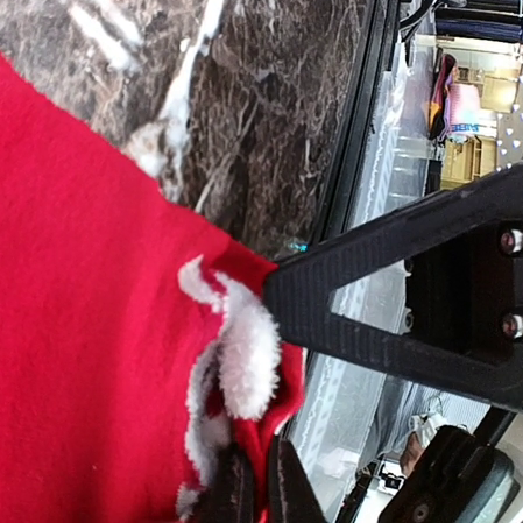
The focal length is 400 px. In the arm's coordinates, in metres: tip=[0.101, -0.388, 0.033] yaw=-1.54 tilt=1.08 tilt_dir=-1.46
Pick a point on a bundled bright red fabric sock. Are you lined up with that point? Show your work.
Bundled bright red fabric sock: pixel (83, 345)
Where the gripper would land if lowered straight down: (198, 429)
Offset right in the picture ~ -0.029 m
Offset up in the picture ~ 0.045 m
Picture right, in the arm's axes = (cos(yaw), sin(yaw)) = (cos(-1.54), sin(-1.54)) = (0.031, -1.000)
Picture up, in the arm's axes = (-sin(yaw), cos(yaw)) = (1.000, 0.031)
Move = offset right * picture right + offset up * picture up = -0.029 * (0.031, -1.000) + 0.045 * (1.000, 0.031) = (0.044, 0.030) m
New position = tip + move = (0.101, -0.388) + (0.044, 0.030) = (0.145, -0.358) m
Length of the move = sqrt(0.044**2 + 0.030**2) = 0.053 m
Lined up (within 0.02 m)? 0.053 >= 0.02, so no
